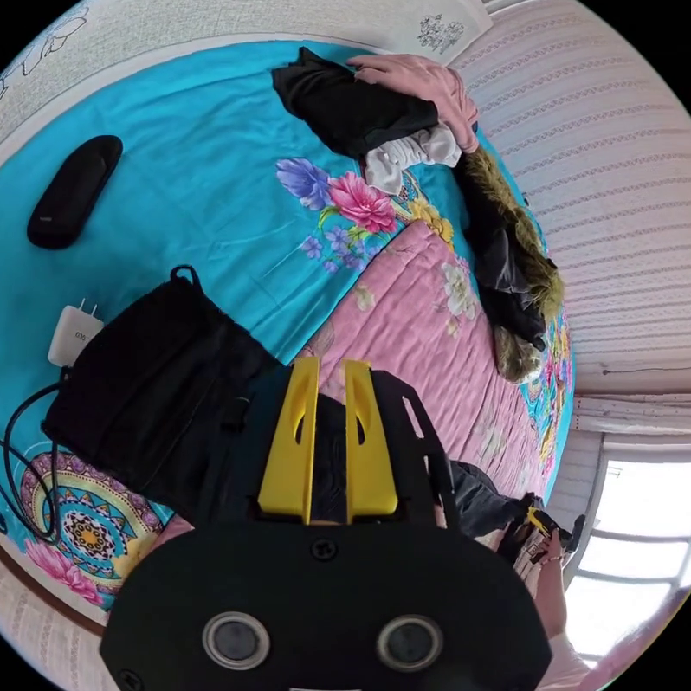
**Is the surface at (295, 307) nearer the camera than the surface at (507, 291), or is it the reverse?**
surface at (295, 307)

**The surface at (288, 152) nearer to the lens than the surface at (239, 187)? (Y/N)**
N

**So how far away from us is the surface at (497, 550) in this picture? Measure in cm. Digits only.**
58.7

